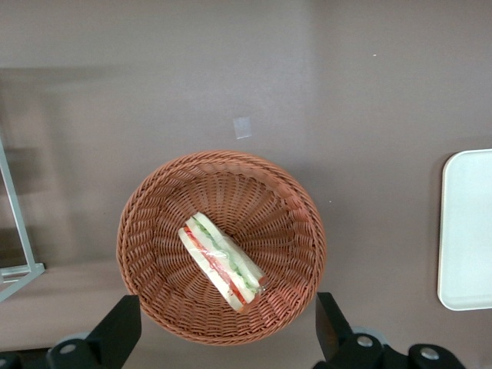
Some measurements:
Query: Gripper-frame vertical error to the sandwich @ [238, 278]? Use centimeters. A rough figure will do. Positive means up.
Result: -9
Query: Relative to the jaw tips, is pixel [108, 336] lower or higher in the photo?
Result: lower
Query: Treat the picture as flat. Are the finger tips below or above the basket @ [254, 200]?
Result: below
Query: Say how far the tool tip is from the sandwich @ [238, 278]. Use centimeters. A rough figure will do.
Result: 21
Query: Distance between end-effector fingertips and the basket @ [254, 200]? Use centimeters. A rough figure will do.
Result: 29
